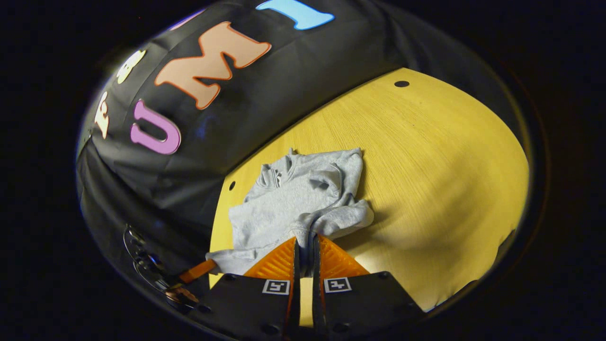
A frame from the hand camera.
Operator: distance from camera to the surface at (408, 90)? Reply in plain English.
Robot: The depth is 32.7 centimetres.
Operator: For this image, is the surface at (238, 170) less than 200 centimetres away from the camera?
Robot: yes
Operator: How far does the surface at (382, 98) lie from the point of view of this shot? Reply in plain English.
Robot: That's 38.4 centimetres.
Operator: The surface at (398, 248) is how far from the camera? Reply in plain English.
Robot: It's 18.0 centimetres away.
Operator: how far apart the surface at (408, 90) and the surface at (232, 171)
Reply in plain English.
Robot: Straight line: 90.9 centimetres.
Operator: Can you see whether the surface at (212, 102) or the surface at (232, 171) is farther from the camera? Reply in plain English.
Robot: The surface at (232, 171).
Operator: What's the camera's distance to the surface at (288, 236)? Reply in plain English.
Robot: 14.0 centimetres from the camera.
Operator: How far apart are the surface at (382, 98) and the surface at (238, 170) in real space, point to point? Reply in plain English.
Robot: 73.5 centimetres or so.
